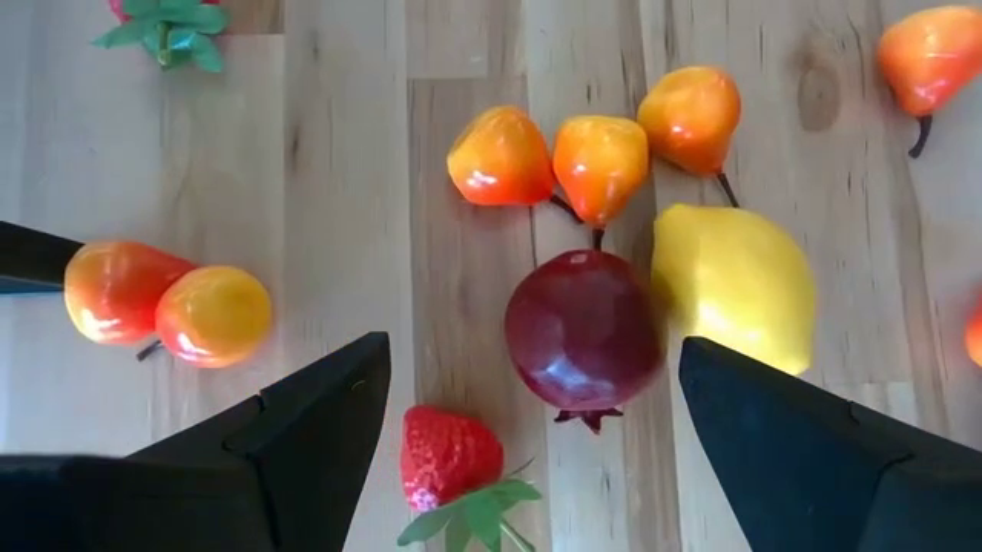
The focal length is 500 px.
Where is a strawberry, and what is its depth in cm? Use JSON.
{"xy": [448, 459], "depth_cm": 14.4}
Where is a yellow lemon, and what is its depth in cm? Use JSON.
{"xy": [735, 284], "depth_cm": 13.9}
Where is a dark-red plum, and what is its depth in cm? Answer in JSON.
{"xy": [583, 333], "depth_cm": 13.0}
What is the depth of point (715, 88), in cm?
15.5
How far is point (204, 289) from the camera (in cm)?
14.6
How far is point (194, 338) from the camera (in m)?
0.14
